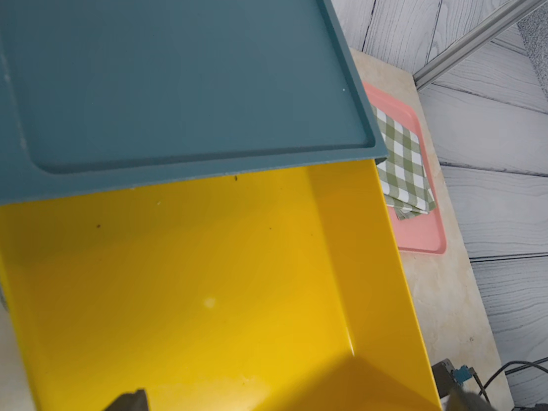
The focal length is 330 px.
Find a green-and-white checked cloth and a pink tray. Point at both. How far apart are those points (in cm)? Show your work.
Green-and-white checked cloth: at (407, 191), depth ≈ 60.1 cm
Pink tray: at (420, 234), depth ≈ 60.8 cm
Offset across the image ≈ 7.9 cm
Depth offset = 60.8 − 60.1 = 0.7 cm
Total distance = √(offset across the image² + depth offset²) = √(7.9² + 0.7²) = 7.9 cm
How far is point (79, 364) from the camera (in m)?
0.14
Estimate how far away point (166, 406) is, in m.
0.16
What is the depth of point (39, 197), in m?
0.09
